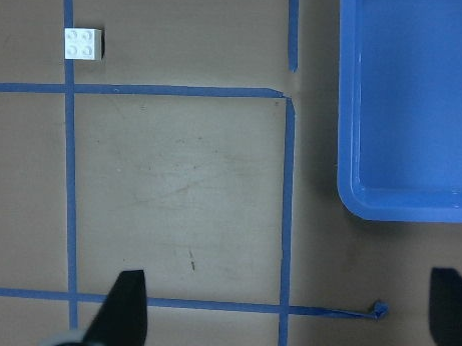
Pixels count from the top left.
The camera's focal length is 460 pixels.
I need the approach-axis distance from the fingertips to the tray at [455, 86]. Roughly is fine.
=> Ignoring sideways offset, the tray is ahead of the fingertips along the gripper's pointing direction by 323 mm.
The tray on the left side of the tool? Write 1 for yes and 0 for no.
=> 0
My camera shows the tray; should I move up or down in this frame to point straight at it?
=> Per the wrist feed, pointing the jaws at the tray needs a move up.
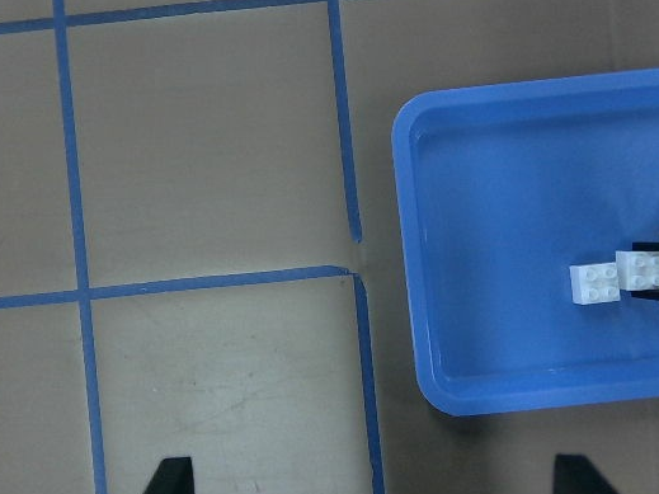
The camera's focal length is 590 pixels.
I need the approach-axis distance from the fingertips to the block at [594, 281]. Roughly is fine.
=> Ignoring sideways offset, the block at [594, 281] is ahead of the fingertips along the gripper's pointing direction by 333 mm.
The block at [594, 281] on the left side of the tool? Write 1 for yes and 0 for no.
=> 0
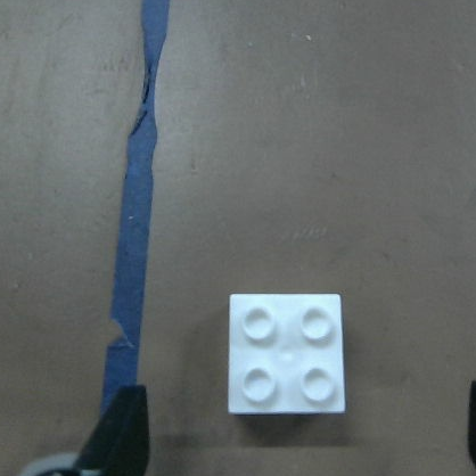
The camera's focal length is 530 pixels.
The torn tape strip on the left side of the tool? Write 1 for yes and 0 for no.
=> 1
